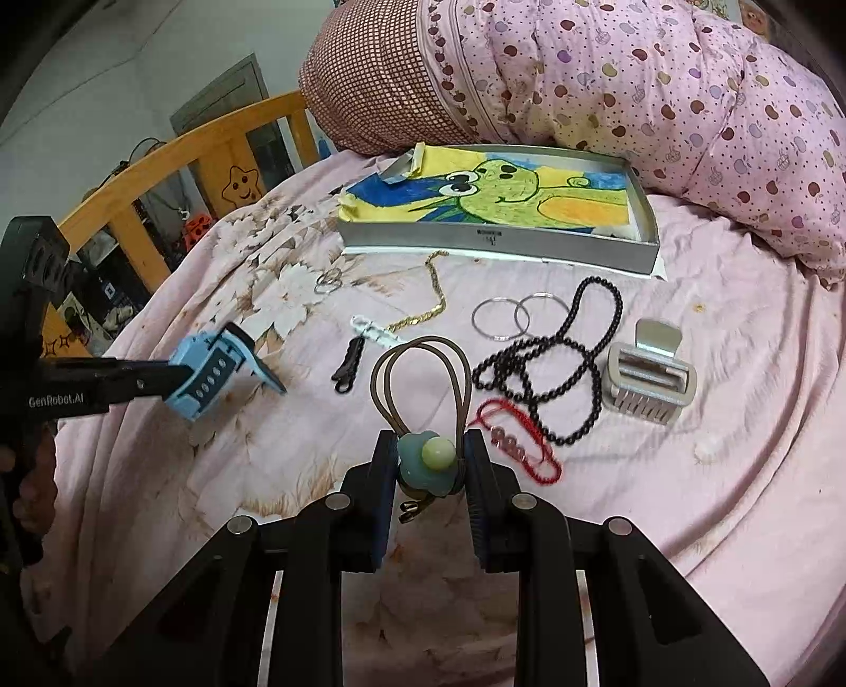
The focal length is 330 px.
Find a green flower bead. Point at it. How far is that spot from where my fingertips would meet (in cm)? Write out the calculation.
Where the fingertips would meet: at (428, 445), depth ≈ 12.9 cm
Green flower bead: at (429, 460), depth ≈ 10.7 cm
Forward = object depth - fingertip depth = 10.7 - 12.9 = -2.2 cm
Right of the fingertips ≈ 0.0 cm
Down from the fingertips ≈ -0.1 cm
Distance = √(forward² + right² + down²) = √((-2.2)² + 0.0² + (-0.1)²) = 2.2 cm
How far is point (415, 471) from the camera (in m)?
0.109
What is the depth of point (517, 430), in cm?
18.2
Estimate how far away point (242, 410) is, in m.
0.224
